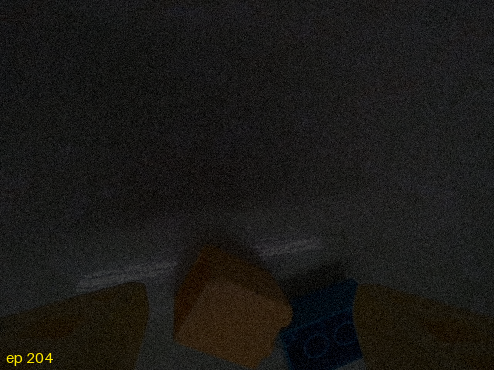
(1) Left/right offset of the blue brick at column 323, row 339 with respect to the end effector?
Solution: Right 3.6 cm
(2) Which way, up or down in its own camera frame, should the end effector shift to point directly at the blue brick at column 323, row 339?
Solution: Down
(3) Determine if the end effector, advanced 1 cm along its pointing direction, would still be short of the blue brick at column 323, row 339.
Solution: Yes
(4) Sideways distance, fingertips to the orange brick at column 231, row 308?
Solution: Left 0.7 cm
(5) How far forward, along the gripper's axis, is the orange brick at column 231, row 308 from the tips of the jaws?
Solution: ~1.2 cm
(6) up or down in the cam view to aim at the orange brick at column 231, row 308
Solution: Down
